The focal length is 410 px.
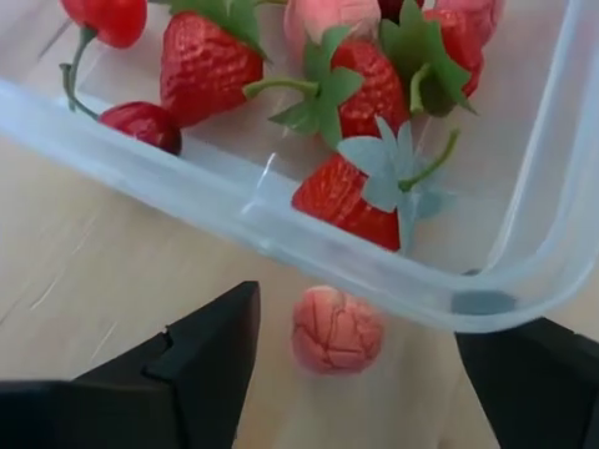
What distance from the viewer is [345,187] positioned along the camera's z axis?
103 millimetres

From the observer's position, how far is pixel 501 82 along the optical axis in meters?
0.16

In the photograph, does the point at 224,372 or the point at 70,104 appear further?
the point at 70,104

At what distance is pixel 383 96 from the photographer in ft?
0.36

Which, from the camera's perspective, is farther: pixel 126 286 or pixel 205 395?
pixel 126 286

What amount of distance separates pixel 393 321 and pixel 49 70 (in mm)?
146

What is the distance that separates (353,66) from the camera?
0.371ft

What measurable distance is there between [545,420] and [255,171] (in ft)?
0.34

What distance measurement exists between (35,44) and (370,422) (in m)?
0.17

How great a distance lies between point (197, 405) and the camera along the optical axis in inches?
2.61

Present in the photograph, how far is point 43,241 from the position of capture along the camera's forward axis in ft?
0.42

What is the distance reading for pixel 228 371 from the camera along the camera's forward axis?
81 millimetres

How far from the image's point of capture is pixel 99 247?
127 millimetres

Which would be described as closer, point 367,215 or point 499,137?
point 367,215

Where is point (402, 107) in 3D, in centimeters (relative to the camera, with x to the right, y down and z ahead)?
(3.0, -3.3, 11.4)

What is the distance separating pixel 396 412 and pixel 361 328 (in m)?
0.03

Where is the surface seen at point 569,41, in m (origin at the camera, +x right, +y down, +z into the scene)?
(0.114, -0.077, 0.164)
